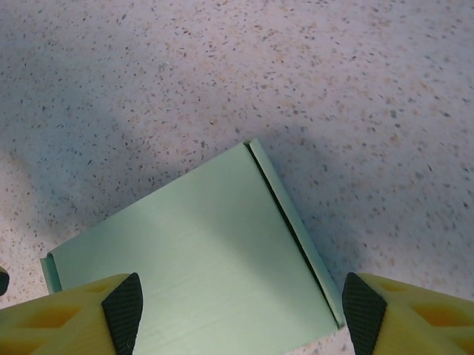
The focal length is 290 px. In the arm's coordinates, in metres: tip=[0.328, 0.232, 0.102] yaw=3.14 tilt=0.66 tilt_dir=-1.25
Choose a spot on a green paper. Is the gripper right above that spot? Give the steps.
Green paper: pixel (231, 288)
Spot straight below the gripper: (267, 267)
Offset right in the picture ≈ -0.019 m
Offset up in the picture ≈ -0.011 m
Picture right, in the arm's axes = (cos(yaw), sin(yaw)) = (cos(3.14), sin(3.14)) = (-1.000, 0.002)
Picture up, in the arm's axes = (-sin(yaw), cos(yaw)) = (-0.002, -1.000)
Move = offset right × picture right + offset up × picture up = -0.019 × (-1.000, 0.002) + (-0.011) × (-0.002, -1.000) = (0.019, 0.011) m
New position = tip + move = (0.328, 0.232) + (0.019, 0.011) = (0.347, 0.243) m
Length of the move = √(0.019² + 0.011²) = 0.022 m
Lined up (within 0.02 m)? 0.022 ≥ 0.02, so no
